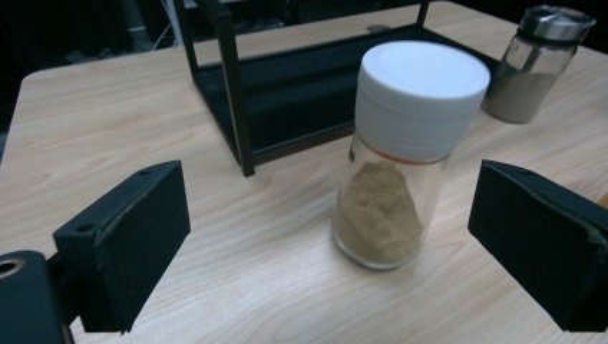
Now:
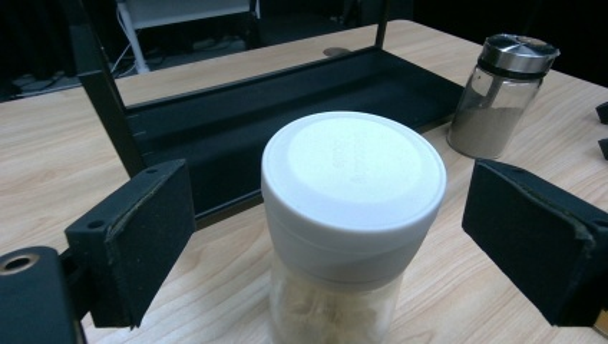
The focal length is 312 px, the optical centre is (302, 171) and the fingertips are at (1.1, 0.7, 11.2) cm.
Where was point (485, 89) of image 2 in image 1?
[522, 58]
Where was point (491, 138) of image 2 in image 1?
[524, 102]
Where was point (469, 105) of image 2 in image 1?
[505, 73]
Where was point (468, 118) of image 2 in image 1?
[504, 85]
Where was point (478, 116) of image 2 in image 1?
[513, 83]
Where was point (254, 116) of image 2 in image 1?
[308, 78]
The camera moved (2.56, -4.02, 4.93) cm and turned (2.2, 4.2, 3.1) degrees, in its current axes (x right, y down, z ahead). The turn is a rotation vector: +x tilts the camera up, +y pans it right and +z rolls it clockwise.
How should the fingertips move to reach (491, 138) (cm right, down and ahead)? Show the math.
Match in image 1: (524, 102)
Lens distortion: small
Without the rotation = (524, 102) rotated by (-2.2, -4.2, -3.1) degrees = (486, 107)
Parallax in y = 107 − 138 = -31 px
Pixels from centre = 107 − 171 = -64 px
Depth = (focal length × move down − pixels from centre × move ahead) ÷ parallax = (312 × (-4.02) − (-64) × 4.93) ÷ (-31) = (-1254.24 − (-315.52)) ÷ (-31) = -938.72 ÷ (-31) = 30.3 cm
Right of the camera ≈ 18.5 cm
Down from the camera ≈ -3.3 cm
Offset = (right, down, depth) − fingertips = (18.5, -3.3, 30.3) − (1.1, 0.7, 11.2) = (17.4, -4.0, 19.1) cm
Between the fingers? no
